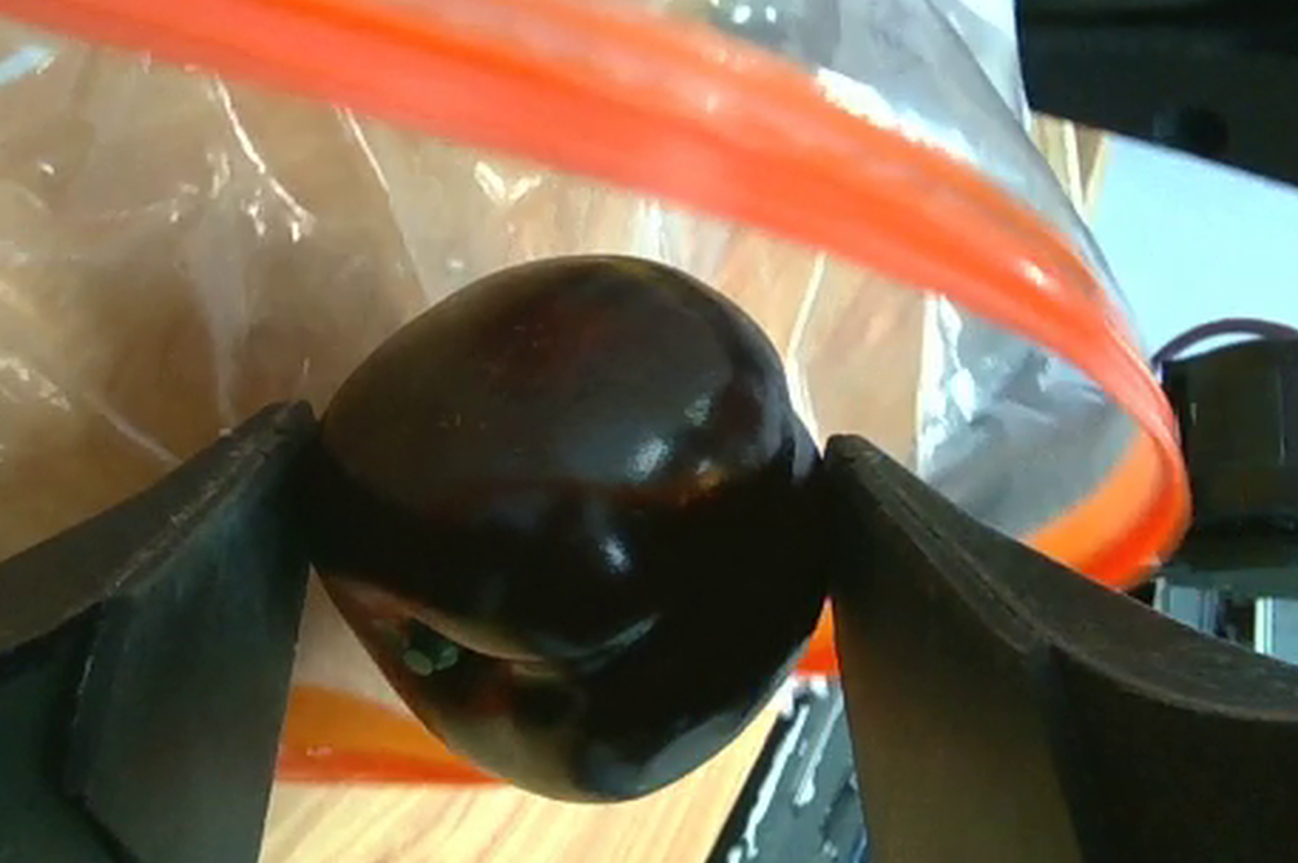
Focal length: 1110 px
The width across the dark fruit at pixel column 563, row 492 works out to 6 centimetres.
The dark fruit at pixel column 563, row 492 lies at roughly 11 centimetres from the camera.
